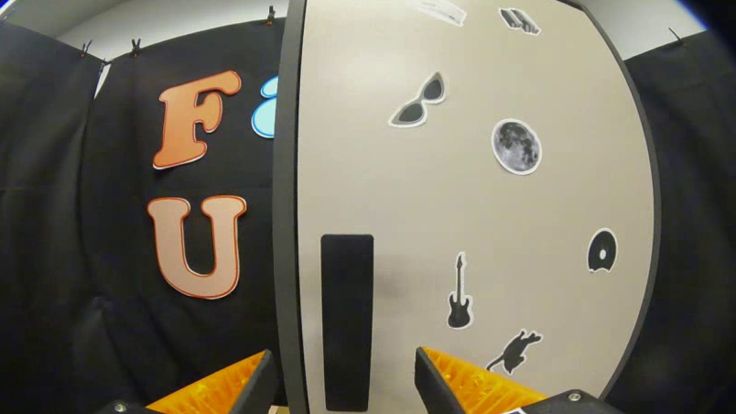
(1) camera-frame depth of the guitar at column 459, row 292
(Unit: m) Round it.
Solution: 0.19
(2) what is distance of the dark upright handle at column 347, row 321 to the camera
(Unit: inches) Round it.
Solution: 7
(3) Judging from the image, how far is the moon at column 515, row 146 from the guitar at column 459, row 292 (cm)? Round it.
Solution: 13
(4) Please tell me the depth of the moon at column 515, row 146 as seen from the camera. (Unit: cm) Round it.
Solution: 18
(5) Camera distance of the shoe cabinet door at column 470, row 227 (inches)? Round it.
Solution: 7
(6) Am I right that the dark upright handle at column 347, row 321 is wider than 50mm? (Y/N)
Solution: N
